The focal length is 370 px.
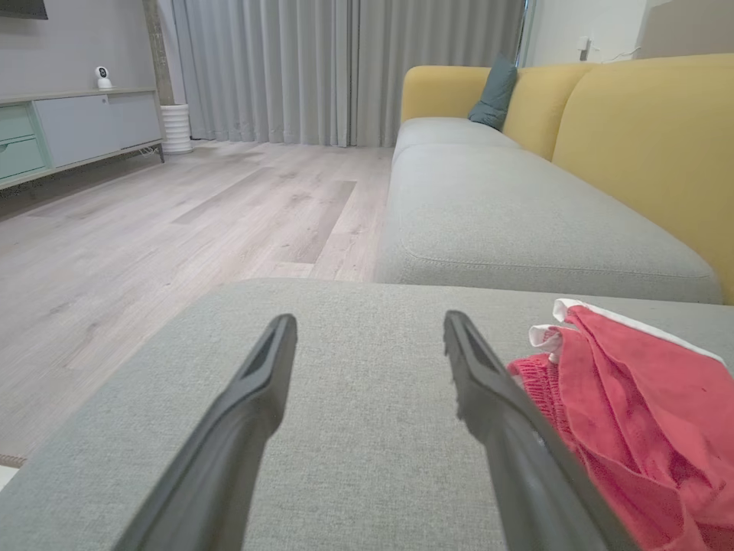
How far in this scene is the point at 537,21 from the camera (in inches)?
108.82

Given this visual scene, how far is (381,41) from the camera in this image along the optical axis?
3290mm

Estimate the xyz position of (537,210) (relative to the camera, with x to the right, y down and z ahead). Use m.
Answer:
(0.327, -0.124, 0.722)

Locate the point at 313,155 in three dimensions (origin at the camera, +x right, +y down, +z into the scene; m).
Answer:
(-0.448, -0.994, 3.153)

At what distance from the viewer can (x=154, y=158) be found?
295.6 centimetres

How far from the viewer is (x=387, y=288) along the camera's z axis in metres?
0.456

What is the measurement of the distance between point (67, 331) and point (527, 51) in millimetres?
3412

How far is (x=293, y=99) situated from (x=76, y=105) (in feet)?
6.375

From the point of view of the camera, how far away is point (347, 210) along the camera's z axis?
188.7 centimetres

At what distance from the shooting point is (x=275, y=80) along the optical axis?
11.480 ft

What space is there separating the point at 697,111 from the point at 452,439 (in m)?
0.904

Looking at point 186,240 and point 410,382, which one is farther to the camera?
point 186,240

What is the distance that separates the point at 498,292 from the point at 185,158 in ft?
10.197

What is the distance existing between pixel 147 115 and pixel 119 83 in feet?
1.430

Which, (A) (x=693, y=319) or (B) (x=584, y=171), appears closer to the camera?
(A) (x=693, y=319)

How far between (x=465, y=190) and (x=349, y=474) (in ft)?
2.414

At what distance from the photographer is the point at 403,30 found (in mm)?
3243

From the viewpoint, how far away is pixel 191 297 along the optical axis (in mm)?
1111

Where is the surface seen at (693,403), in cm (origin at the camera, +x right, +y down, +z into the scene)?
(20.0, 7.8, 21.8)

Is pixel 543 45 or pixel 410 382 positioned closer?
pixel 410 382

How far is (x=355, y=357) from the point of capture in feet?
1.050

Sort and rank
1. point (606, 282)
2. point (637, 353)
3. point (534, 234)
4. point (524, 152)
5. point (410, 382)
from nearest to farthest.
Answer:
point (637, 353), point (410, 382), point (606, 282), point (534, 234), point (524, 152)

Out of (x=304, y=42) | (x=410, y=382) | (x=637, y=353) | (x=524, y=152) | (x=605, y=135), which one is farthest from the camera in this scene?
(x=304, y=42)
